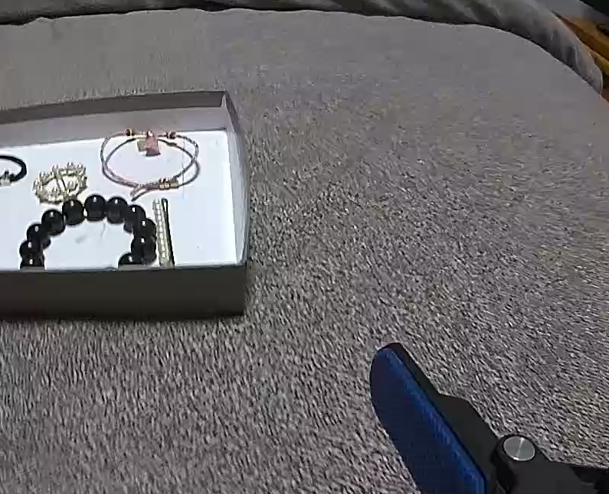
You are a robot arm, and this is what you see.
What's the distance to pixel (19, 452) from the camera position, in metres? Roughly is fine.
0.16 m
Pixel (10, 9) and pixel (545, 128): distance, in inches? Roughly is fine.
31 in
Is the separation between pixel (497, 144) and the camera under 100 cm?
yes
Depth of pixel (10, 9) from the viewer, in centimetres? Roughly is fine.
59 cm
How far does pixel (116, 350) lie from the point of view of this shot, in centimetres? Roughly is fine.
21 cm
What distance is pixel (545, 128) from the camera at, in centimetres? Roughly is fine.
45 cm
